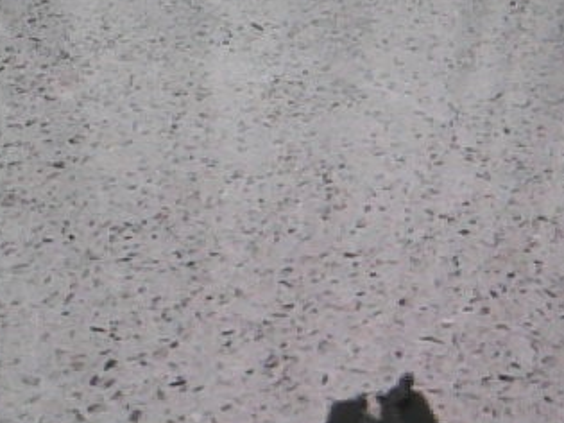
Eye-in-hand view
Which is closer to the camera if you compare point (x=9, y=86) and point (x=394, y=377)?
point (x=394, y=377)
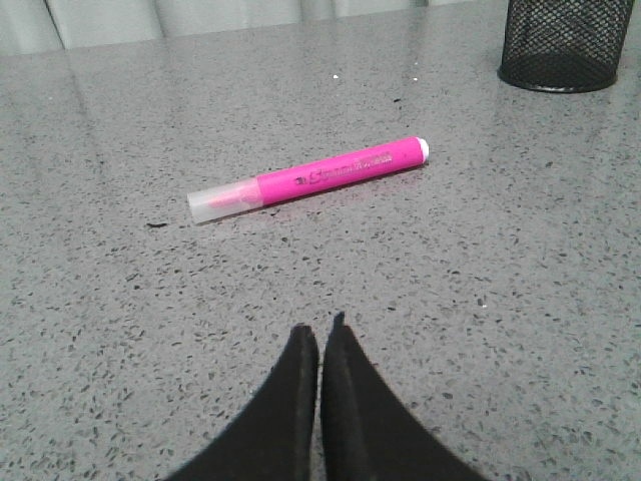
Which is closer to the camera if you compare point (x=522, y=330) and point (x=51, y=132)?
point (x=522, y=330)
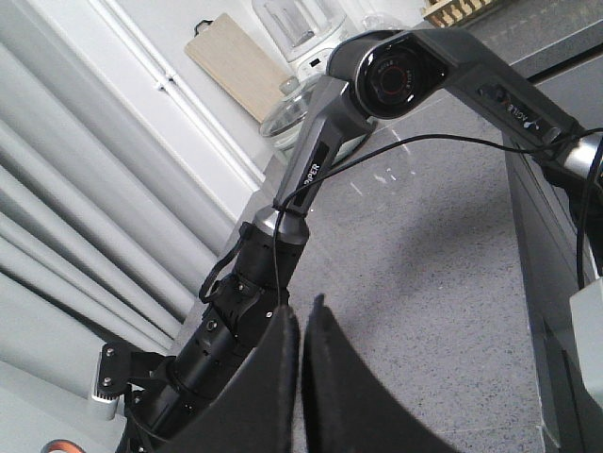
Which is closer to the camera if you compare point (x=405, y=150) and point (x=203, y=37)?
point (x=405, y=150)
